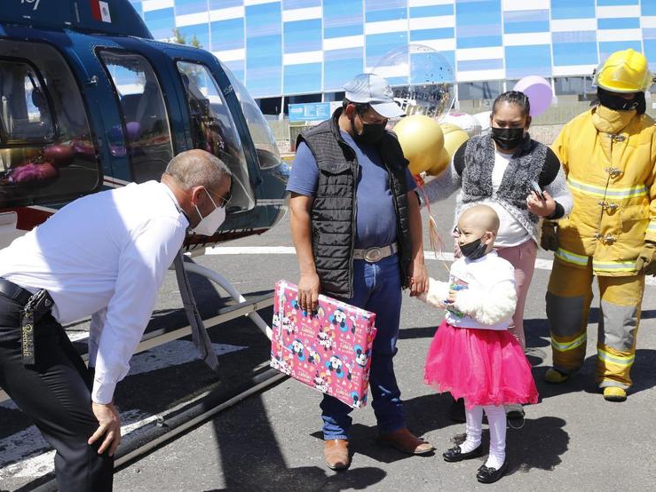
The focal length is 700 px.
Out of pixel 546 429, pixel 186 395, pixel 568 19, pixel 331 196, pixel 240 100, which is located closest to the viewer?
pixel 331 196

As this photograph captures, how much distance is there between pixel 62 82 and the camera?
15.1 feet

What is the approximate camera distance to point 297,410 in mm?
4358

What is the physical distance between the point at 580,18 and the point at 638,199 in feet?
124

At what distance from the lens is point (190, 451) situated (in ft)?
12.6

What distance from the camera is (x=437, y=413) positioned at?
13.9 ft

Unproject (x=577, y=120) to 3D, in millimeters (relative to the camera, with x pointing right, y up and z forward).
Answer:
(1617, 814, 4539)

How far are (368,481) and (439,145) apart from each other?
6.20ft

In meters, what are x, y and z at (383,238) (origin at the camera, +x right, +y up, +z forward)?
(0.27, 0.04, 3.47)

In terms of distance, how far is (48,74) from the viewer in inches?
181

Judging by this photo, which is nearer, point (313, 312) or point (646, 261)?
point (313, 312)

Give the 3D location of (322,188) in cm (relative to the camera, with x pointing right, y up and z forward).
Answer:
(-3, 28, 338)

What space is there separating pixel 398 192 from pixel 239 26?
41723 millimetres

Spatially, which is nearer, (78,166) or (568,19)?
(78,166)

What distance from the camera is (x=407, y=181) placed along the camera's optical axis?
11.8ft

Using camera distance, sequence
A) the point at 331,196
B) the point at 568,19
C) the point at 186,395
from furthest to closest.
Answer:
the point at 568,19 → the point at 186,395 → the point at 331,196

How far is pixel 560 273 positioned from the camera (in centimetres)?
459

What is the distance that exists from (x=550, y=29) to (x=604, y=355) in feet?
123

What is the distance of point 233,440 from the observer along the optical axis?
3.97 m

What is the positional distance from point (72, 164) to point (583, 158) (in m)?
3.29

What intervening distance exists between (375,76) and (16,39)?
7.93ft

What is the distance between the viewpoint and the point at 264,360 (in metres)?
5.44

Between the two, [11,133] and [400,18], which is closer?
[11,133]
